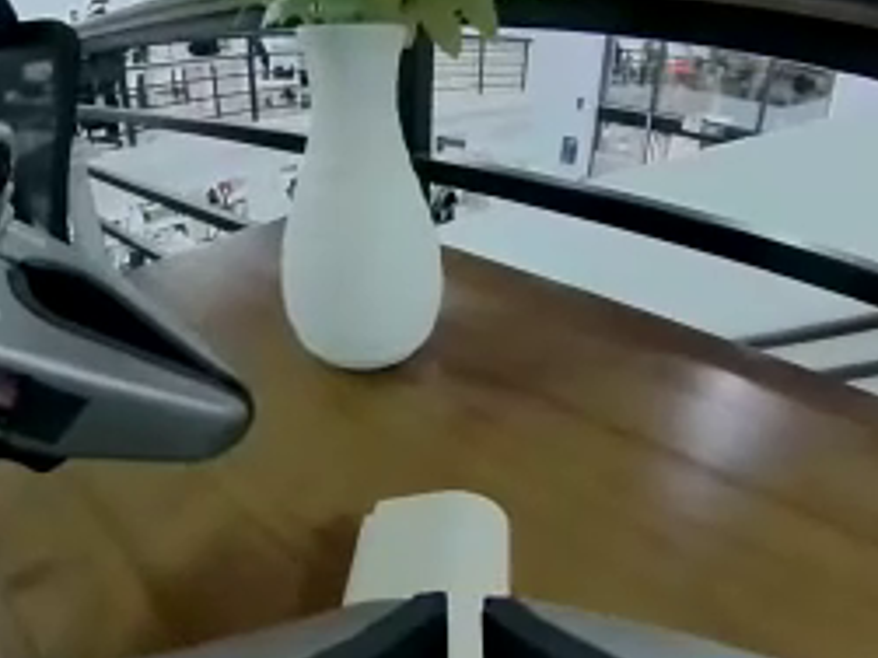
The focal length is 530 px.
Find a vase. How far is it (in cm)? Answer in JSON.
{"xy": [365, 236], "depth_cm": 29.0}
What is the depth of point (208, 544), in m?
0.216
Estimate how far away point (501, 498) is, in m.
0.250
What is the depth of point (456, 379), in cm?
33.1
